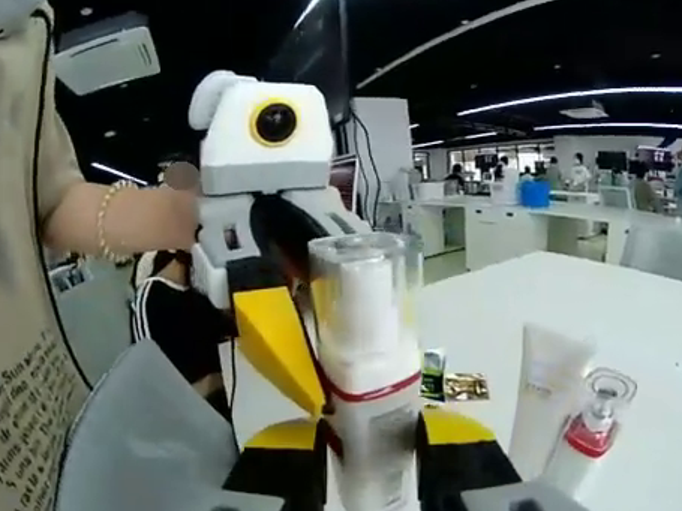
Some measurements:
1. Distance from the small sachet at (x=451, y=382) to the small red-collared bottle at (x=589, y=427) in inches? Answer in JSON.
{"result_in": 11.5}
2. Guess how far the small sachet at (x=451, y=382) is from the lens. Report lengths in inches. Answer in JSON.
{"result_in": 16.4}
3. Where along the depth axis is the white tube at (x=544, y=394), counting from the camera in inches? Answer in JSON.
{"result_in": 6.9}
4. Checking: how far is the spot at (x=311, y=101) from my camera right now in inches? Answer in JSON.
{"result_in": 6.2}
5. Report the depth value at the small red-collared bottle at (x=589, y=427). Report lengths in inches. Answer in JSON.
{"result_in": 5.3}
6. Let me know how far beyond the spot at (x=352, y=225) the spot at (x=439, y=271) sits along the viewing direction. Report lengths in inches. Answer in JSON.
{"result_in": 122.7}
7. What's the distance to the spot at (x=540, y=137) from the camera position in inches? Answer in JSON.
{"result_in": 185.7}
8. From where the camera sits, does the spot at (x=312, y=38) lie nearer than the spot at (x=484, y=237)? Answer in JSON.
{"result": true}
